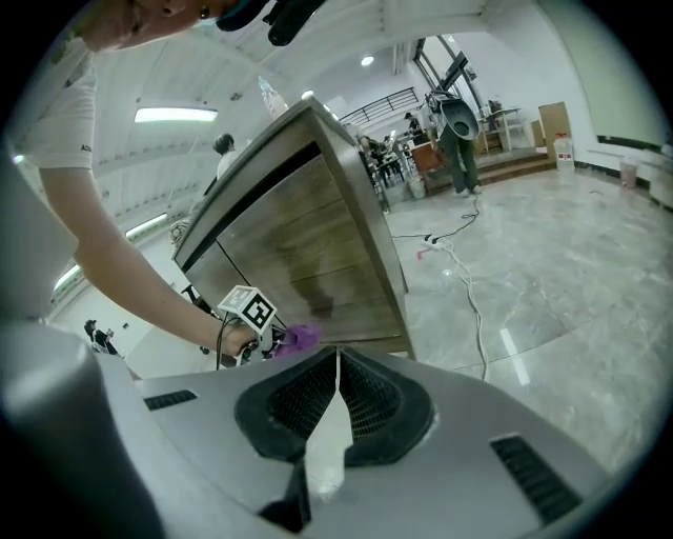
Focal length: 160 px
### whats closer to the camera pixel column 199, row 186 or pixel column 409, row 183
Pixel column 409, row 183

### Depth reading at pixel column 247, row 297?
Roughly 27.0 centimetres

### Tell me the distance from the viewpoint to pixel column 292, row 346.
Roughly 36.5 centimetres

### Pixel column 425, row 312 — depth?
Roughly 65.5 centimetres

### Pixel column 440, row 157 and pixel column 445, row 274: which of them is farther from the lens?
Pixel column 440, row 157

